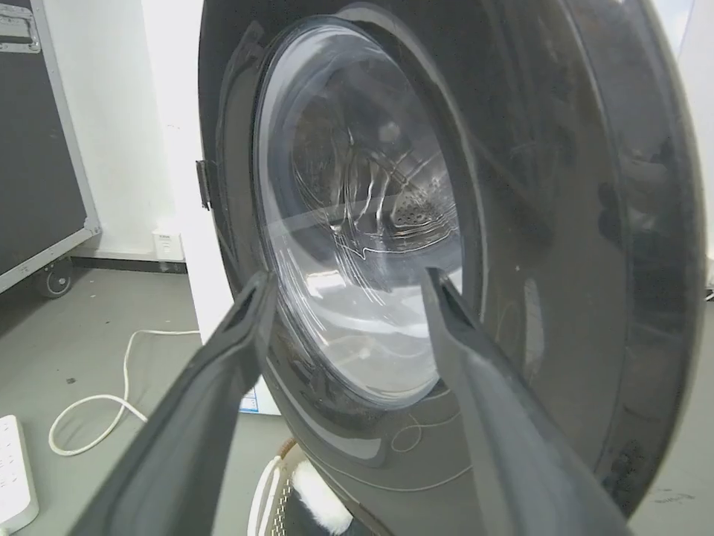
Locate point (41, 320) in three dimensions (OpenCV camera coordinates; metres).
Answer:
(-0.874, 0.146, 0.982)

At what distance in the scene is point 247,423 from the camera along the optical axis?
689 millimetres

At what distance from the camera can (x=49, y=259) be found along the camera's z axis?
0.98 metres

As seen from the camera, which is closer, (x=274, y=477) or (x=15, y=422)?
(x=274, y=477)

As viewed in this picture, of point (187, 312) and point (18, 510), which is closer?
point (18, 510)

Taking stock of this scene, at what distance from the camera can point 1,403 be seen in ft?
2.37

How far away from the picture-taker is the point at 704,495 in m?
0.57

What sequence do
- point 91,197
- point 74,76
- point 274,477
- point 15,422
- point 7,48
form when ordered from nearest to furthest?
point 274,477 < point 15,422 < point 7,48 < point 74,76 < point 91,197

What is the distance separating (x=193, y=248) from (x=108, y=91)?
0.77 meters

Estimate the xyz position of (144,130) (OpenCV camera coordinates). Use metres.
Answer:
(-0.603, -0.389, 1.007)

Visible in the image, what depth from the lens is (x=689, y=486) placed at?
1.928ft

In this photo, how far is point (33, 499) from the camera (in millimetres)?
541

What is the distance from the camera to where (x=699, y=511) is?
0.55m

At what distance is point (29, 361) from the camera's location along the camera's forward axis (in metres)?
0.84

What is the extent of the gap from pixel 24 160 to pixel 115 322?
467 millimetres

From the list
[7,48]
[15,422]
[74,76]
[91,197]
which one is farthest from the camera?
[91,197]

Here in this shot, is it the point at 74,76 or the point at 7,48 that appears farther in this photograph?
the point at 74,76

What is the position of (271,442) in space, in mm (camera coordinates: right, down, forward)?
(-154, 314, 657)

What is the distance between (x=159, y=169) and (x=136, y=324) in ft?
1.47

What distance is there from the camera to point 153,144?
1020 millimetres

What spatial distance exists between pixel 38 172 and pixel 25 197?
79mm

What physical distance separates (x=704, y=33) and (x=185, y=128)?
3.705ft

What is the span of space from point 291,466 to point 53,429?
1.740 feet
